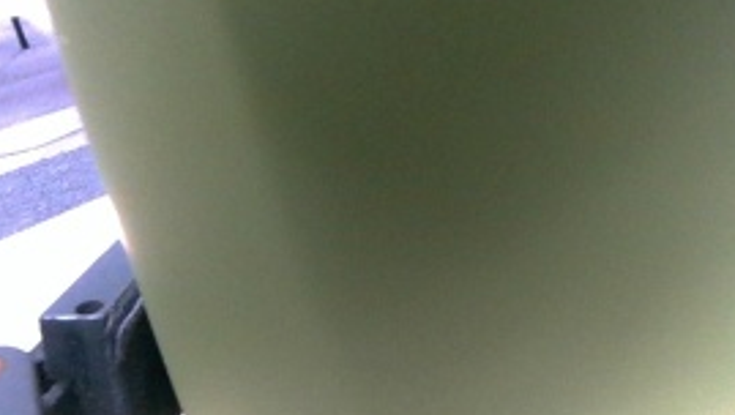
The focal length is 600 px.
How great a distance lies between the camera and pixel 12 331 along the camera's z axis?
11.41 inches

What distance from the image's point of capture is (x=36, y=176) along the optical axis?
1.457m

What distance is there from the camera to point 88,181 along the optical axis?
1.447 m

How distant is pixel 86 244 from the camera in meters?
0.338
